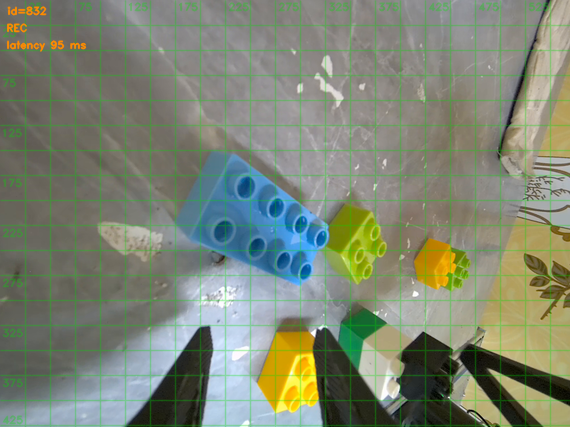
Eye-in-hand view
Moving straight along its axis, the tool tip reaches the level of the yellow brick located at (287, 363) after 1.9 cm.
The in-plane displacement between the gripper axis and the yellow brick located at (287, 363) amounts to 1.6 cm to the right and 4.3 cm down.
